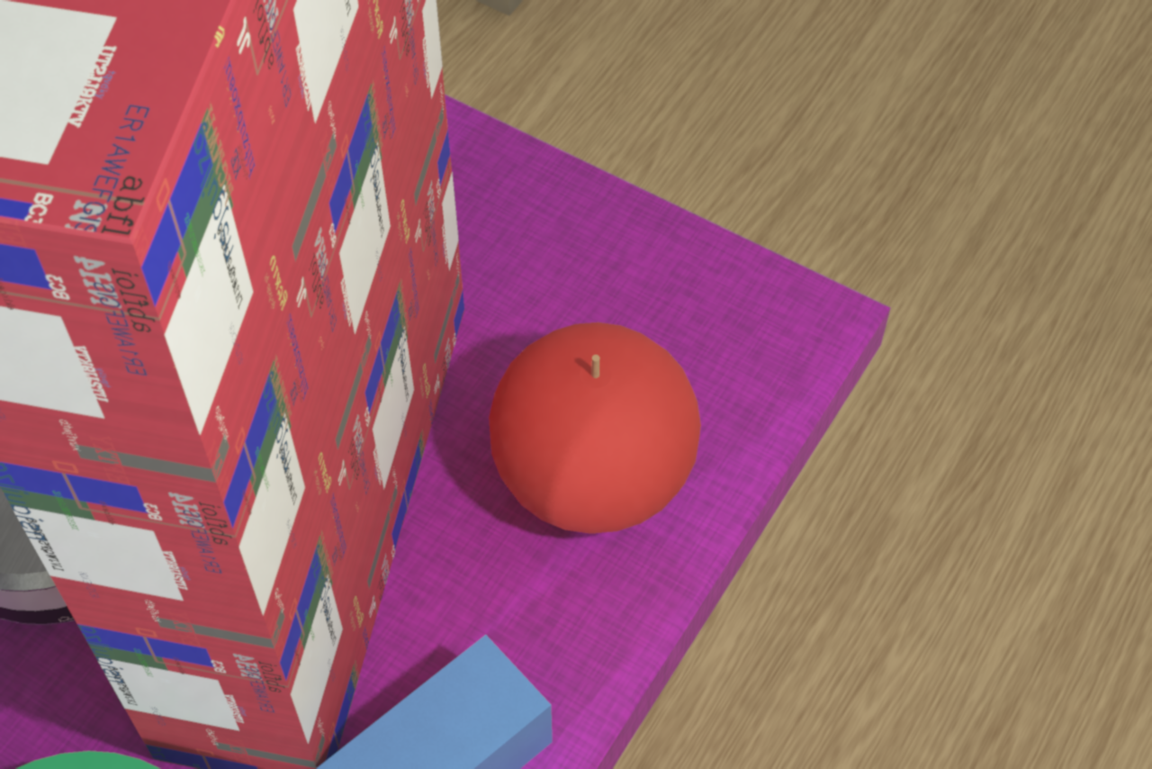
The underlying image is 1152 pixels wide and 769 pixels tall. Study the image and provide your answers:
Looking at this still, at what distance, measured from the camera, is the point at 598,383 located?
58.2 cm

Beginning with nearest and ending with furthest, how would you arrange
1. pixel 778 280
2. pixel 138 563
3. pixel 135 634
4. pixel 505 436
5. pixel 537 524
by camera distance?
1. pixel 138 563
2. pixel 135 634
3. pixel 505 436
4. pixel 537 524
5. pixel 778 280

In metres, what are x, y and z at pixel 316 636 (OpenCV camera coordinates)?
(-0.077, 0.075, 0.525)

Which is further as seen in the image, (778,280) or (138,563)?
(778,280)

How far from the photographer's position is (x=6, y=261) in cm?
34.0

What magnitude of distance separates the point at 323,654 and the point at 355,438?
2.65 inches

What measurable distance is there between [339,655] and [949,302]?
1.295 meters

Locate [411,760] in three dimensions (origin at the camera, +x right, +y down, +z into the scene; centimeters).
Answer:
(-5.1, 11.7, 54.9)

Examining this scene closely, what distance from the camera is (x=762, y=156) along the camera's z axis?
6.120ft

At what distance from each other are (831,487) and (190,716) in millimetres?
1167

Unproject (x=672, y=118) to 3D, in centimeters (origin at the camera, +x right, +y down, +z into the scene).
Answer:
(10.4, -28.6, 189.4)

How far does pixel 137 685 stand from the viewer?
525 millimetres

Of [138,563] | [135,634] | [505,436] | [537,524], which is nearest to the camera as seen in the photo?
[138,563]

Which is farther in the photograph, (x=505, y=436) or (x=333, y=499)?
(x=505, y=436)

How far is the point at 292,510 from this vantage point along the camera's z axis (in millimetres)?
473

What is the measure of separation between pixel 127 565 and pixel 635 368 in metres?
0.198

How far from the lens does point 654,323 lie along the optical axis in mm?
677

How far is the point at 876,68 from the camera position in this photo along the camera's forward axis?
6.339ft

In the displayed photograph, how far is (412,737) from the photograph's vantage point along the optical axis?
55.3 centimetres

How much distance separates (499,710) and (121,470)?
19.1 cm

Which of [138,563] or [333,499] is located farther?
[333,499]

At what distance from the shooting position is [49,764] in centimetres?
55.6

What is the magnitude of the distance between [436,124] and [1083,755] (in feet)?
3.699
